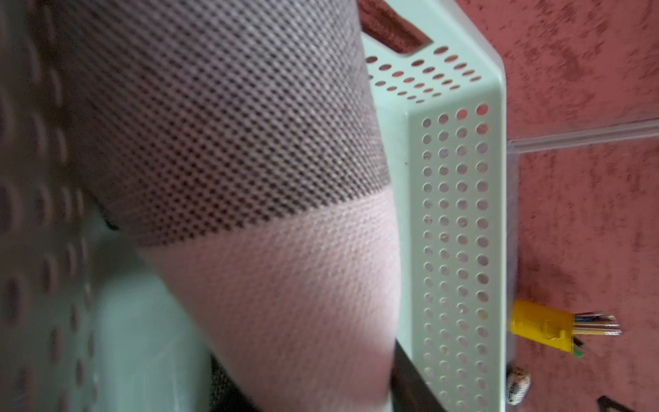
Which way is the basket seen at (461, 235) from the fingertips, left or right, and how far? (in cm)
=> The lateral shift required before the jaws line up with the basket seen at (461, 235) is 10.6 centimetres to the right.
Which way is the grey fabric seen at (209, 86) from the fingertips, left or right, and how far? (in cm)
=> The lateral shift required before the jaws line up with the grey fabric seen at (209, 86) is 2.2 centimetres to the left.
Distance from the jaw tips to the basket seen at (461, 235) along the approach axis? (in cm)
=> Measured along the approach axis, the fingertips are short of the basket seen at (461, 235) by 9.1 centimetres.
